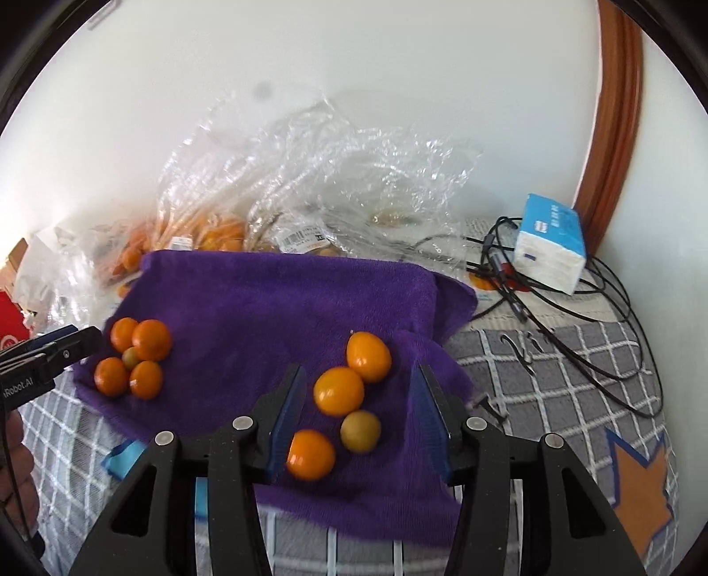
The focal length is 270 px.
depth of the spot at pixel [251, 385]
[cm]

20.4 cm

Check whether the distance from the camera to the checked cover seen at [553, 377] is below 30 cm. Answer yes or no.

yes

How far is the blue-and-white box seen at [551, 244] from where the picture was taken? [cm]

24.0 cm

